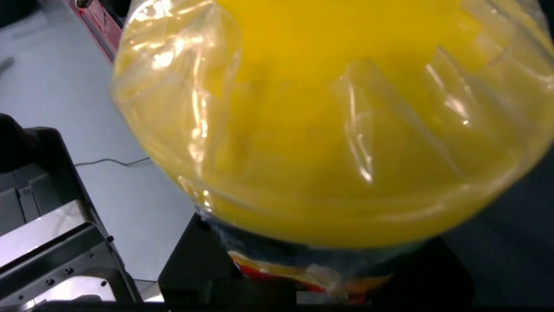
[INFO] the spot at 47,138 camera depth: 0.527 meters.
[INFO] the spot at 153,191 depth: 1.281 meters.
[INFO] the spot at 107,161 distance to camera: 1.419 meters.
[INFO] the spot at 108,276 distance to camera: 0.408 meters.
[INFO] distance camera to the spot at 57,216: 0.442 meters.
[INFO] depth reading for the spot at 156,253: 1.142 meters.
